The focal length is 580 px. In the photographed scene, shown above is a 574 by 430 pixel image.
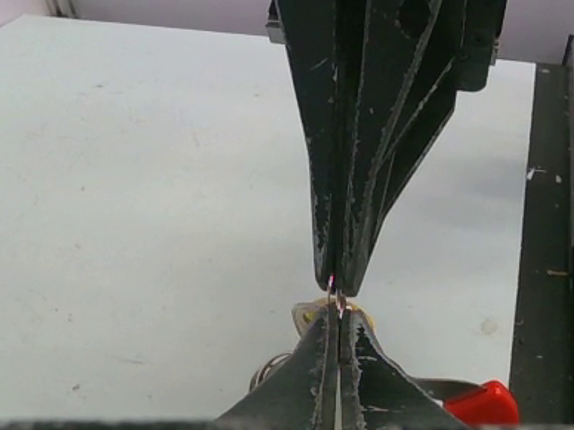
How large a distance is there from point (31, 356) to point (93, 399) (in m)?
0.059

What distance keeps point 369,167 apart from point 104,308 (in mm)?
296

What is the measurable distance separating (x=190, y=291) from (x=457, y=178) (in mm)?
245

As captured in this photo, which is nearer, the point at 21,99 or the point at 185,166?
the point at 185,166

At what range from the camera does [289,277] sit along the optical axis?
0.411m

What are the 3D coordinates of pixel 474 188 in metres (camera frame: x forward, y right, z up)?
(0.477, 0.158, 0.023)

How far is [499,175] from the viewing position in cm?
49.1

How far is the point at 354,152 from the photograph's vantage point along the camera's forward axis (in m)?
0.154

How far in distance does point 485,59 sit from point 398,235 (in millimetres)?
267

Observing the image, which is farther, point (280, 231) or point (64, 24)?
point (64, 24)

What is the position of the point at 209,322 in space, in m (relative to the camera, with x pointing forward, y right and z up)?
(0.383, -0.050, -0.071)

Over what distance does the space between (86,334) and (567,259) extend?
1.134ft

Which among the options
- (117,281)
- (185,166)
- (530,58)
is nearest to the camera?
(117,281)

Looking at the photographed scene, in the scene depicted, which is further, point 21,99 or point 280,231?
point 21,99

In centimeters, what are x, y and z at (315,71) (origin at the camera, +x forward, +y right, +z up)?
(15.2, 0.8, 3.7)

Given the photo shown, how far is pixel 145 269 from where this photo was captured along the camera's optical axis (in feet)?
1.406

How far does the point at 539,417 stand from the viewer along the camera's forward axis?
31.1 centimetres

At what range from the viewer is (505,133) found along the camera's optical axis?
0.542 m

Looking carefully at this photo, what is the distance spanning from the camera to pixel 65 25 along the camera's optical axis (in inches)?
32.31

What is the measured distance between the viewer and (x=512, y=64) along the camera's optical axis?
2.166 feet

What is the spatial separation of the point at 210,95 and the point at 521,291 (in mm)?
390

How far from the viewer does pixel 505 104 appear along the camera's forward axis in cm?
58.6

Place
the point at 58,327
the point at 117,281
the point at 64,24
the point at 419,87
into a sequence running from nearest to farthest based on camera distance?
the point at 419,87, the point at 58,327, the point at 117,281, the point at 64,24
